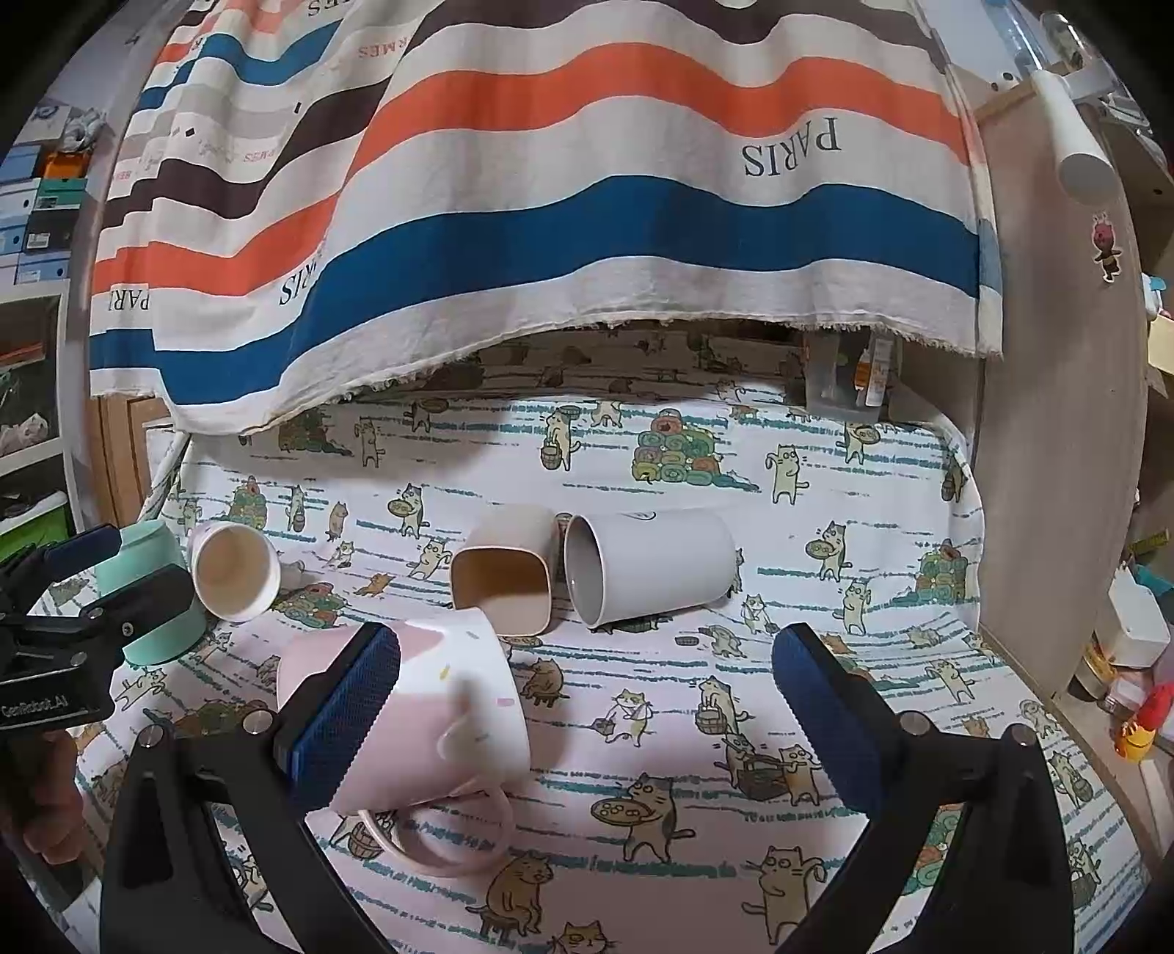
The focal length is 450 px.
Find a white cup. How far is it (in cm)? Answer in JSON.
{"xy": [629, 564], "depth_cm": 29.2}
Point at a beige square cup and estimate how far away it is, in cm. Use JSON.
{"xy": [503, 571], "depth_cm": 35.7}
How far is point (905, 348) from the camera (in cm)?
40.0
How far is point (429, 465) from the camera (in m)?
0.408
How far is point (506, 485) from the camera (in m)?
0.399
